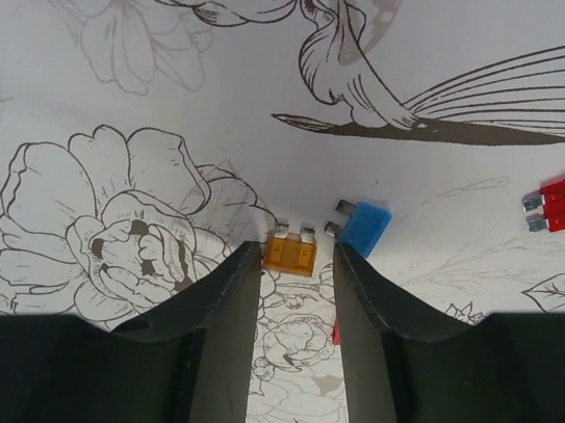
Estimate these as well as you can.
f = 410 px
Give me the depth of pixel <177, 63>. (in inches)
5.0 inches
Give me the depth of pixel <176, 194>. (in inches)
5.8 inches
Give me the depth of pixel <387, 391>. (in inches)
2.4 inches
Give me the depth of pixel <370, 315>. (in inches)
3.2 inches
